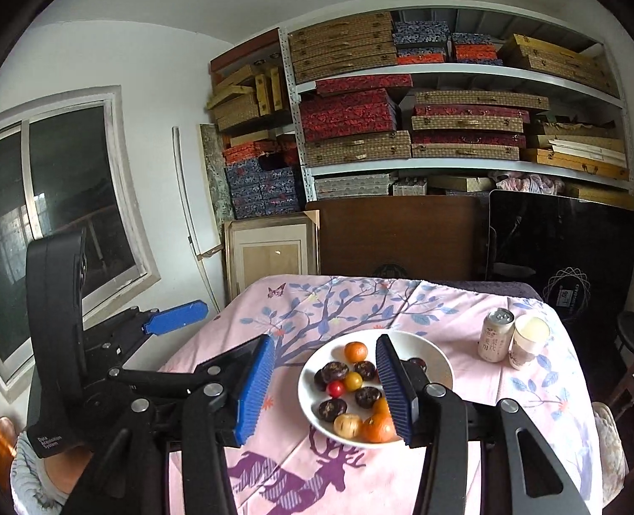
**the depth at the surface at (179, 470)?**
I'd estimate 262 mm.

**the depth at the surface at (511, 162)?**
I'd estimate 890 mm.

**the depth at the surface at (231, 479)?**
I'd estimate 257 mm.

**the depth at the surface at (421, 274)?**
I'd estimate 1223 mm.

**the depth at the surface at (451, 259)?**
I'd estimate 1127 mm.

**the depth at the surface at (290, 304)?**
I'd estimate 696 mm.

